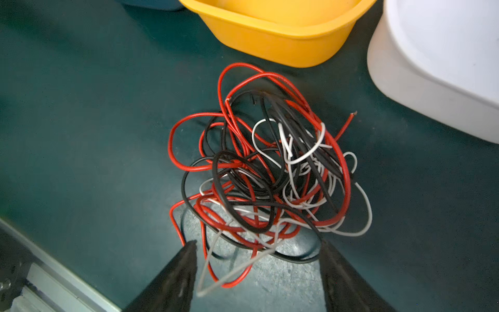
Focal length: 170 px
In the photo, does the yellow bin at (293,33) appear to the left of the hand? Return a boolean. False
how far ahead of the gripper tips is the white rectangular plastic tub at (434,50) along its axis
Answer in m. 0.113 m ahead.
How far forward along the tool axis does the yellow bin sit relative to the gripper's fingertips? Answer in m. Close to 0.074 m.
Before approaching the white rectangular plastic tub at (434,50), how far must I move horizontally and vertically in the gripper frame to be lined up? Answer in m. It's 0.157 m right and 0.094 m up in the gripper's frame.
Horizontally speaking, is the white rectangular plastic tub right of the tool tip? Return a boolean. True
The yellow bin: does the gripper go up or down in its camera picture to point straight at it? It's up.
